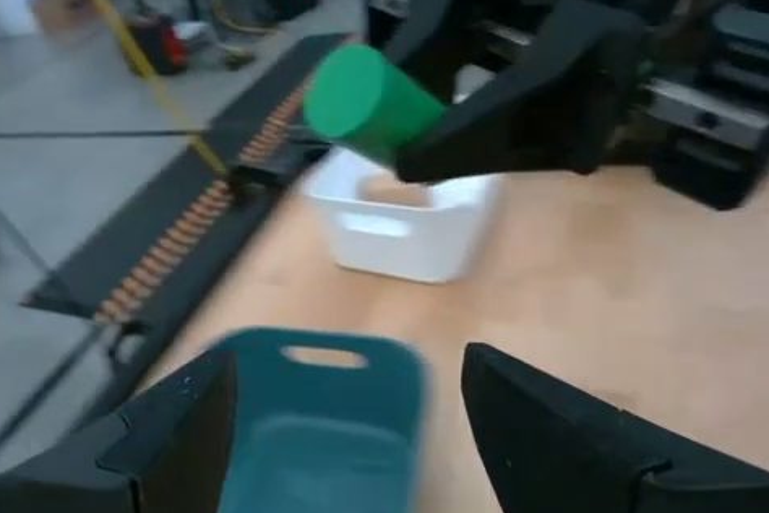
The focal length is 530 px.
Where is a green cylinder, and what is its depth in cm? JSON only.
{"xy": [370, 109], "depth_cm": 15.2}
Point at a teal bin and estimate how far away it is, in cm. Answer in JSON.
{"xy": [323, 471], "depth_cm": 33.2}
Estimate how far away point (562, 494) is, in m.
0.074
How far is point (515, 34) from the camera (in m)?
0.201
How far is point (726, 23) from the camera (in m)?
0.146
